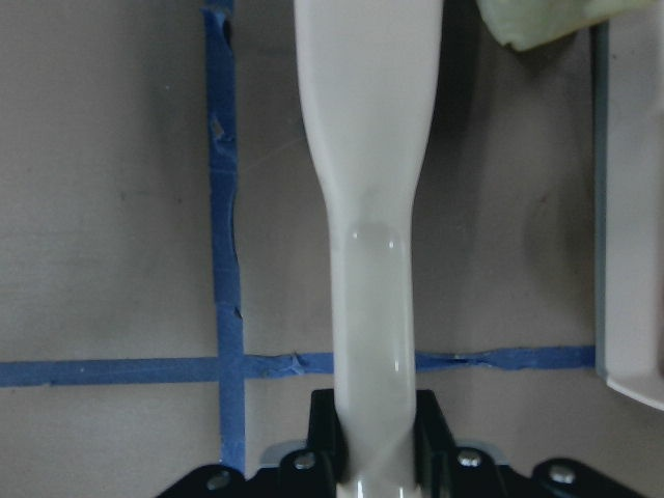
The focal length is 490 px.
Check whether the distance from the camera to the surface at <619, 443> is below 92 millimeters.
No
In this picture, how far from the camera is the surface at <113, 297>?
186 millimeters
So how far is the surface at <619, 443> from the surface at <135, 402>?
212 millimeters
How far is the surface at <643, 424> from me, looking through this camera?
218 millimeters
